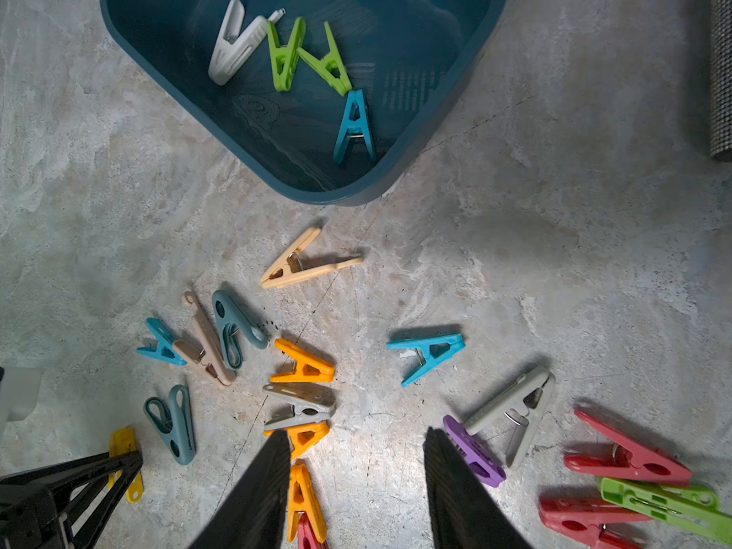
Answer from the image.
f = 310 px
1. Quick one: point (705, 357) nearer the lens than point (261, 428)?
Yes.
2. Is the yellow clothespin @ (121, 439) further back in the scene than point (615, 400)?
Yes.
3. Does the gap between the lens and point (535, 270) exceed 40 cm?
No.
4. How long would a straight line from point (261, 428) to point (202, 337) be? In centimetres, please. Answer in a sentence.
The distance is about 8.0 cm.
5. Work out how far point (472, 164) is from the camera's viewpoint. In centimetres, please. Tell me briefly.
Estimated at 20.7 cm.
6. How much distance separates the camera from point (362, 259)? In centimetres, please. Answer in a sentence.
I'd say 21.8 cm.
